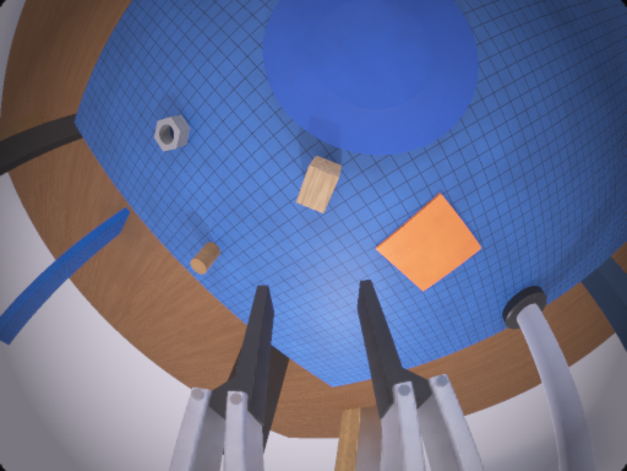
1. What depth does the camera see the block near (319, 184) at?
The block near (319, 184) sits about 21.1 centimeters away.
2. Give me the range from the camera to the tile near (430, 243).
26.5 centimeters, roughly.
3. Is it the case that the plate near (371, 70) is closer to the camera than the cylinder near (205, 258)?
Yes.
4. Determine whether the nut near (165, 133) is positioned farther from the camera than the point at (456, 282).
No.
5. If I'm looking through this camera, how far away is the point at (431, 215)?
About 24.7 centimeters.
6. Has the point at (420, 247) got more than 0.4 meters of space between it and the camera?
No.
